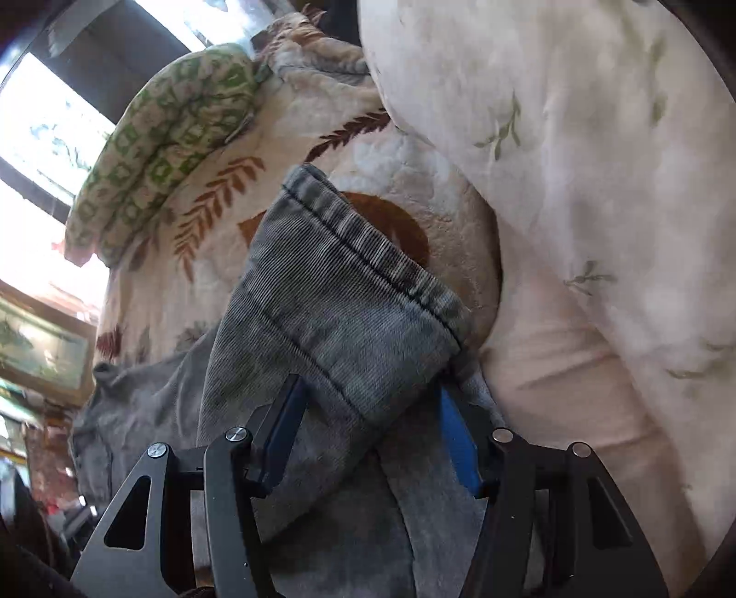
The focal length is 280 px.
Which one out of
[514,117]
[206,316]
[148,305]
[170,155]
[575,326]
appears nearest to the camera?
[514,117]

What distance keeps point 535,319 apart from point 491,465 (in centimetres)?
6.5

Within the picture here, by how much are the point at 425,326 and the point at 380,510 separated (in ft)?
0.279

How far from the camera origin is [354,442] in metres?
0.106

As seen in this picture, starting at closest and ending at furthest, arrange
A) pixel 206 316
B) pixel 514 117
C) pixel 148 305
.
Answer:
pixel 514 117, pixel 206 316, pixel 148 305

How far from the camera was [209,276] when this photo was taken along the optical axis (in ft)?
0.709

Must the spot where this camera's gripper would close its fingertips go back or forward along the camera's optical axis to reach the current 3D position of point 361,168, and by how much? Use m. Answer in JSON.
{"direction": "forward", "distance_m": 0.062}

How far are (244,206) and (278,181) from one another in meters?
0.041

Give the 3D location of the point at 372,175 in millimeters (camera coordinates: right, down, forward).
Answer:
(5, -92, 184)

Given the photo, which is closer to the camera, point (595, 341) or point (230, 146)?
point (595, 341)

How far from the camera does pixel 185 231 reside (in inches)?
10.78

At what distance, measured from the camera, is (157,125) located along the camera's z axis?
260 mm

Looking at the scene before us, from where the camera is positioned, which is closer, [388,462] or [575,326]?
[575,326]

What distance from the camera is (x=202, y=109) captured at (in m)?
0.288

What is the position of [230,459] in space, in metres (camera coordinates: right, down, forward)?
(-0.036, 0.040, 0.062)

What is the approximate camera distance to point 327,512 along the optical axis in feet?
0.353

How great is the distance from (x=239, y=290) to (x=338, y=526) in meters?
0.122

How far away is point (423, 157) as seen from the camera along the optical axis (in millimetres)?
172

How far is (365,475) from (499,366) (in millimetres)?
75

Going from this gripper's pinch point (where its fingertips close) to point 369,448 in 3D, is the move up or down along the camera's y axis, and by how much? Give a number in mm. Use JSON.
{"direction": "down", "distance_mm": 24}

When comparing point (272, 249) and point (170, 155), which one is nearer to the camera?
point (272, 249)

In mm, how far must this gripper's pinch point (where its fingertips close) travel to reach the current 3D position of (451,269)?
68

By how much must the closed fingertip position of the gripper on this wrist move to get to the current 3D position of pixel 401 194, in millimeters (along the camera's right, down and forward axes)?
(22, -108, 40)

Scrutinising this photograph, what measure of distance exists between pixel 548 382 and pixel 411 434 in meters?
0.060

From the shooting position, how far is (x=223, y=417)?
0.116 m

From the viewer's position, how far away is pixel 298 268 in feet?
0.388

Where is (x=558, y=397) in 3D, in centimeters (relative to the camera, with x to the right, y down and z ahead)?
(7.3, 3.4, 8.5)
